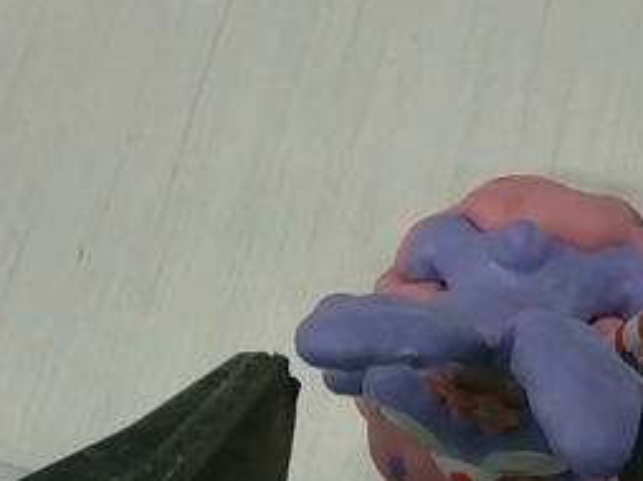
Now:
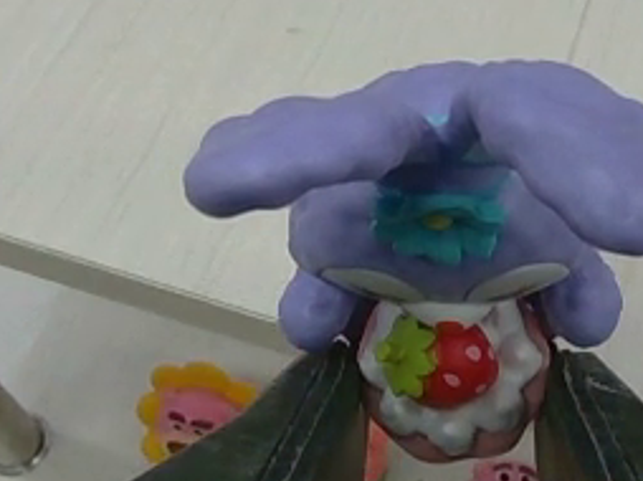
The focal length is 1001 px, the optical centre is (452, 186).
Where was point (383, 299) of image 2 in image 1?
moved
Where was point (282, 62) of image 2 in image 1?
out of view
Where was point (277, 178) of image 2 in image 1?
moved
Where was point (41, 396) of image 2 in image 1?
hidden
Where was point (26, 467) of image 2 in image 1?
hidden
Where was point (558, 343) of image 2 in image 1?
on the gripper
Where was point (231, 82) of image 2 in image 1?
out of view
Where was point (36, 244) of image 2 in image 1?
out of view
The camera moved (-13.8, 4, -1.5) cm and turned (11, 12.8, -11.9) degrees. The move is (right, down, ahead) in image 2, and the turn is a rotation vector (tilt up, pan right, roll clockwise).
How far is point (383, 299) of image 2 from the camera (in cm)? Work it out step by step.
Same point in image 1: it moved, so can't triangulate
Estimated depth ≈ 12.5 cm
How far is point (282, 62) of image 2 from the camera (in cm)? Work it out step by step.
Same point in image 1: out of view, so can't triangulate
Estimated depth ≈ 22.4 cm
